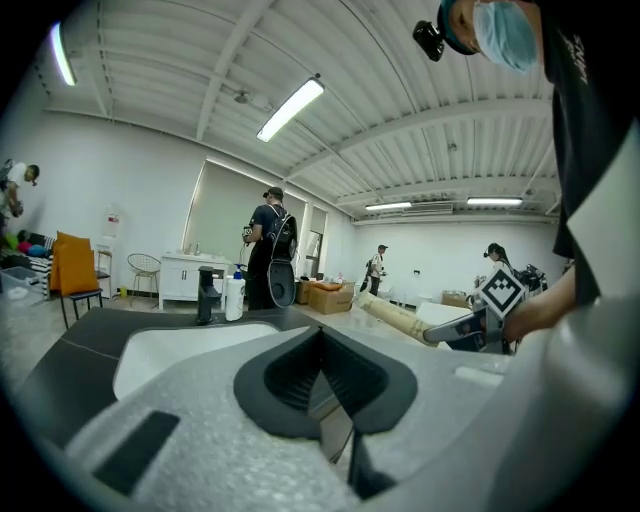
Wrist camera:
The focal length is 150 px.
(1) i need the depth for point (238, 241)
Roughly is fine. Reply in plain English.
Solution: The distance from the camera to point (238, 241) is 2.8m.
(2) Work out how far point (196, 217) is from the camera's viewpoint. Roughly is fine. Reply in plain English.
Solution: The range from the camera to point (196, 217) is 2.2m.
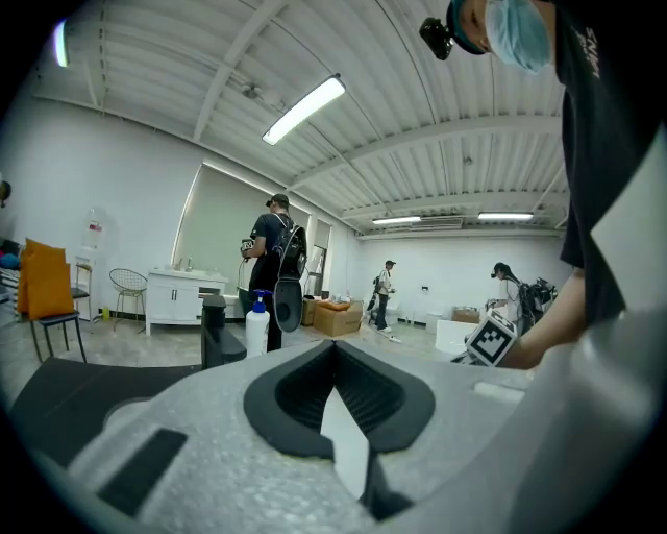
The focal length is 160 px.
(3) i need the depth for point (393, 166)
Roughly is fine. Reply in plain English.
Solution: The distance from the camera to point (393, 166) is 2.3m.
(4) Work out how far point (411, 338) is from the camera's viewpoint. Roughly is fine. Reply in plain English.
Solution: The range from the camera to point (411, 338) is 2.8m.
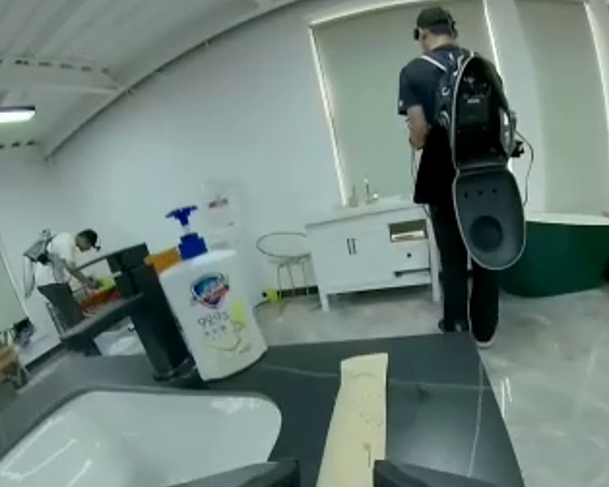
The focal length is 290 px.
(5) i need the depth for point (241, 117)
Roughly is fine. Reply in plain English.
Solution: The distance from the camera to point (241, 117) is 3.0m.
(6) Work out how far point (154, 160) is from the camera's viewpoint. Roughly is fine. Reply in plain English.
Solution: The range from the camera to point (154, 160) is 3.3m.
